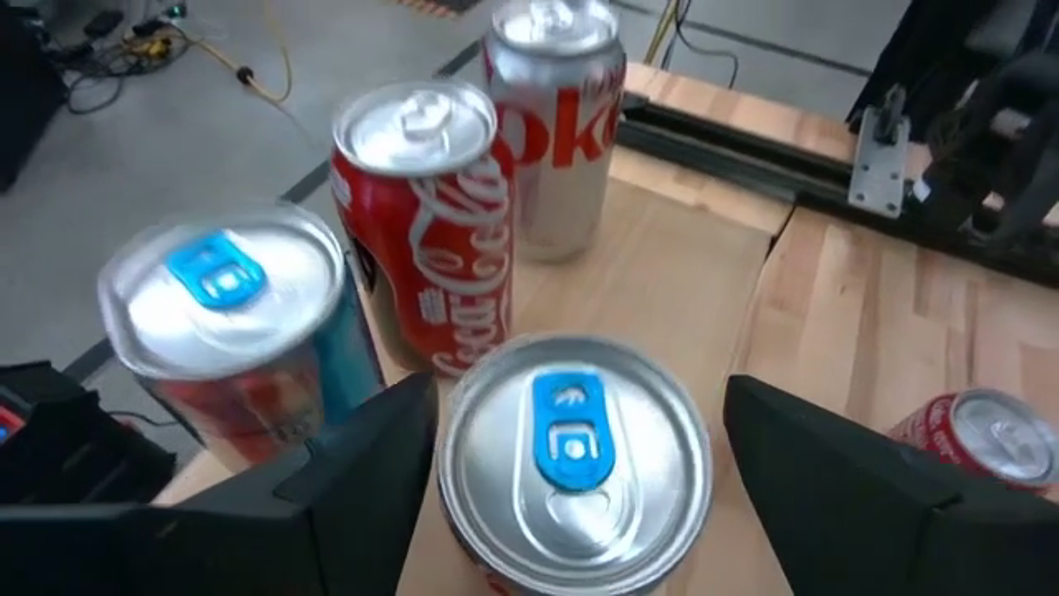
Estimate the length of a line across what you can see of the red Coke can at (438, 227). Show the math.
True span: about 5.8 cm
Edges: (345, 227), (510, 227)
Apparent span = 510 - 345 = 165 px
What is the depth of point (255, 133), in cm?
200.9
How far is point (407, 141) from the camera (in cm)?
17.5
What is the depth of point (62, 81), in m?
2.077
